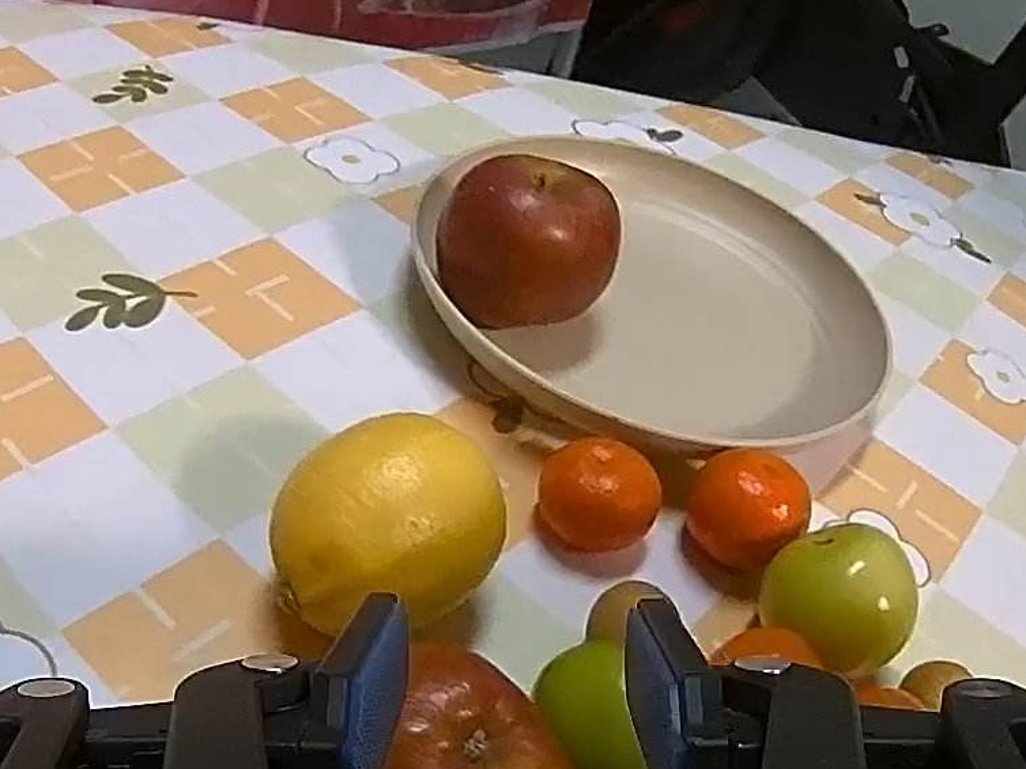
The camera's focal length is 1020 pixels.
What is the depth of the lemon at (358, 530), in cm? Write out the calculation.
Real span ≈ 6.1 cm
Edge pixels: (270, 548), (505, 502)
Span in pixels = √((505 − 270)² + (548 − 502)²) = 239 px
Distance from the camera = focal length × real span / span in pixels = 1020 × 6.1 / 239 = 26.0 cm
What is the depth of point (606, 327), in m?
0.39
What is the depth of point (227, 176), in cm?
41.8
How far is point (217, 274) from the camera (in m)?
0.37
